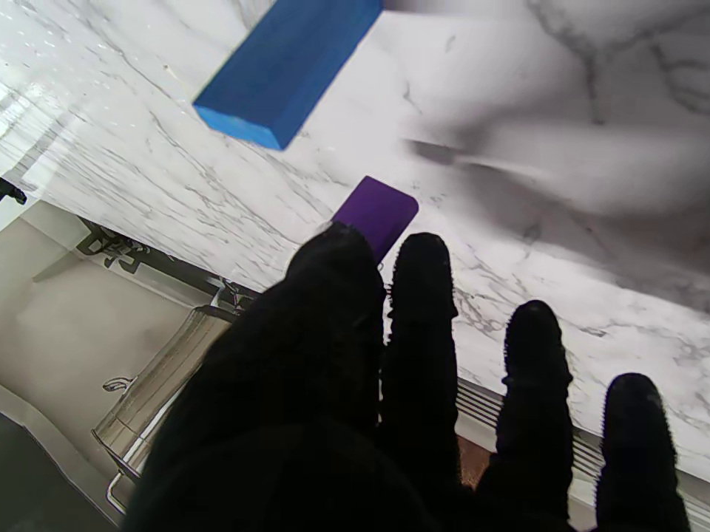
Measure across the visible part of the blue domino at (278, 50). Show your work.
Physical span ≈ 2.0 cm
Endpoints: (250, 31), (329, 86)
Span in pixels = √((329 - 250)² + (86 - 31)²) = 96 px
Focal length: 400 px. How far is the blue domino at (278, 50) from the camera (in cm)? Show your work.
Depth = focal length · physical span / span in pixels = 400 · 2.0 / 96 = 8.3 cm
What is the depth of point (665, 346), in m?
0.18
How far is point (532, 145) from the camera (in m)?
0.11
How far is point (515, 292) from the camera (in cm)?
19.7
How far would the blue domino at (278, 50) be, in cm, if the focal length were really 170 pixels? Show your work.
Depth = focal length · physical span / span in pixels = 170 · 2.0 / 96 = 3.5 cm
